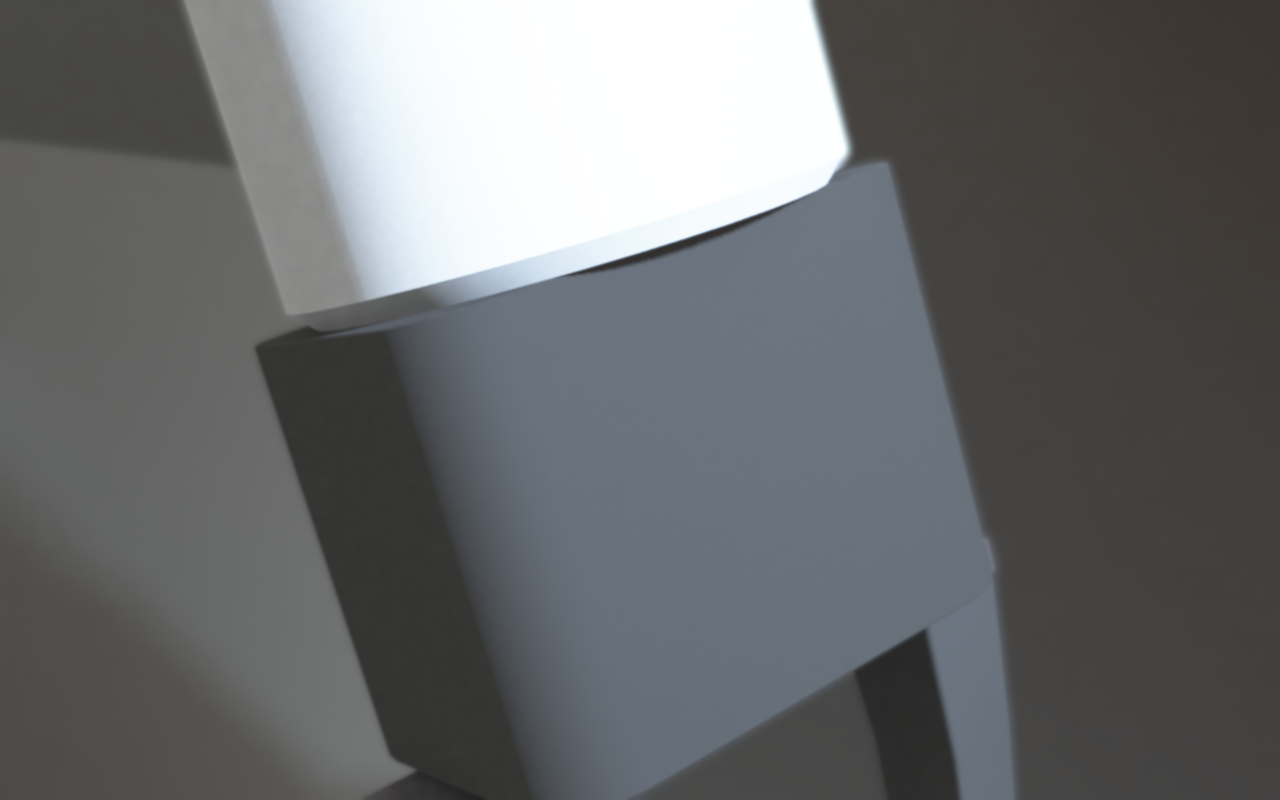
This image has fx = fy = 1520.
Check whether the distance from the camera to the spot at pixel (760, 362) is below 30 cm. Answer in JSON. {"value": true}
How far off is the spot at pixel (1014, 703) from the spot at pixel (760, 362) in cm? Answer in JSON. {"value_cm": 158.9}
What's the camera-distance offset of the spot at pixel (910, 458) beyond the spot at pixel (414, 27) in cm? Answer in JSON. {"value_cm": 3.6}
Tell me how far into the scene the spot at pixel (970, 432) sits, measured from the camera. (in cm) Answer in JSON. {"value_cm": 210.2}
